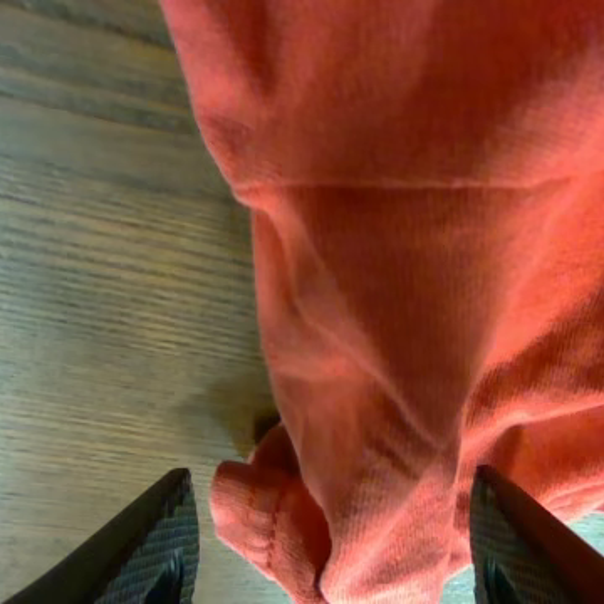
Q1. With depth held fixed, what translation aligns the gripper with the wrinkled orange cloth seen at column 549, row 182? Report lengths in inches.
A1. 1.1 to the right / 2.2 up

